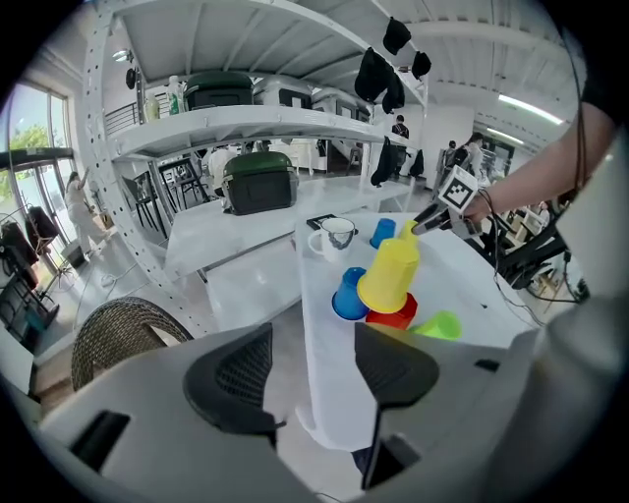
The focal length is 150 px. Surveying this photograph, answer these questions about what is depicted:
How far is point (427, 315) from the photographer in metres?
0.24

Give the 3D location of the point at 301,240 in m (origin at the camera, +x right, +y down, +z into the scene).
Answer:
(-0.038, -0.035, 0.448)

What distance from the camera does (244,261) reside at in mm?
1075

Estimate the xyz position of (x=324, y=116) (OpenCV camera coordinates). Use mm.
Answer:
(39, -471, 408)

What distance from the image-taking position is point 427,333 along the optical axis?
164 millimetres

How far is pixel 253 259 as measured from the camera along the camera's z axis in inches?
43.15

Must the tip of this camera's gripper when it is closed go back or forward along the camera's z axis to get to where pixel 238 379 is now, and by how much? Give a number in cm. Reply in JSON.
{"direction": "back", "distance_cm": 5.7}

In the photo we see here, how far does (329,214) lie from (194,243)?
19.99 inches

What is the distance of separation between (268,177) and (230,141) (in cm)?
48.1

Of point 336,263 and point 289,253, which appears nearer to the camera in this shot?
point 336,263

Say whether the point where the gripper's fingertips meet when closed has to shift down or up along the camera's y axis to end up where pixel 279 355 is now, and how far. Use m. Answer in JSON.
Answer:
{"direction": "down", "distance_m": 0.524}

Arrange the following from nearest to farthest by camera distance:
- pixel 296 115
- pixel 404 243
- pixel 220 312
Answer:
pixel 404 243 < pixel 296 115 < pixel 220 312

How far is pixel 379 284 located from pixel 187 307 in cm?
59.4

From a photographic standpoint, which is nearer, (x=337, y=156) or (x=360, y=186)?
(x=360, y=186)

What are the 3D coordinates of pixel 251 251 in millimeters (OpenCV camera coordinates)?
(-518, -4, 1176)

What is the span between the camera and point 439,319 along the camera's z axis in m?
0.16

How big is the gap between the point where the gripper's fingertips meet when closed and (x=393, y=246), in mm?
110

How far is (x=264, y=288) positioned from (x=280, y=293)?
111 mm

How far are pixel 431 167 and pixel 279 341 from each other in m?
5.22

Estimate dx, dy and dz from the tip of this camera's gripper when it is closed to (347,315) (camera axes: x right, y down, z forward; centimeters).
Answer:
(5.1, 5.9, 13.4)

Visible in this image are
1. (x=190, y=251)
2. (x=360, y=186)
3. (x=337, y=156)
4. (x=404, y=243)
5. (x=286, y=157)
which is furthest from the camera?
(x=337, y=156)

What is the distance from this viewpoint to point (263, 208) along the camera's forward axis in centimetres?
61.7

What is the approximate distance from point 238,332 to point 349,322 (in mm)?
216

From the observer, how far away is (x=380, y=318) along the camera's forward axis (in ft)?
0.66

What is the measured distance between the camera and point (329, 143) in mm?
3253

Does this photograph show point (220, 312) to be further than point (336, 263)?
Yes

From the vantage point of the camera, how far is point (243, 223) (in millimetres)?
539
